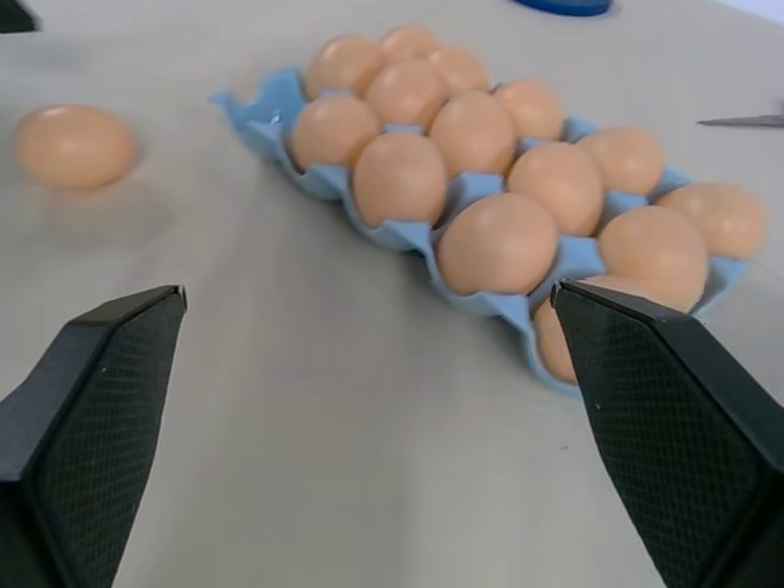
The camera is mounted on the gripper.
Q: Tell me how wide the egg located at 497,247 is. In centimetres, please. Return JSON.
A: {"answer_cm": 4.6}
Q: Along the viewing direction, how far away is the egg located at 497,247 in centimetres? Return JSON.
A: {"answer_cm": 20.2}
